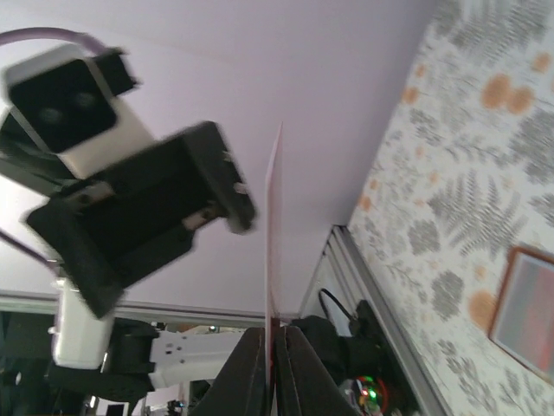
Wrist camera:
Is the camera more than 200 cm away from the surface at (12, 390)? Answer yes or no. Yes.
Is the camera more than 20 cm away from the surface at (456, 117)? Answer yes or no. Yes.
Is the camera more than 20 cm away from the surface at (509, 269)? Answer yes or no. Yes.
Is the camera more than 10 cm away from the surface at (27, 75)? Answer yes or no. Yes.
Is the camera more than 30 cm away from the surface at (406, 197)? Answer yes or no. Yes.
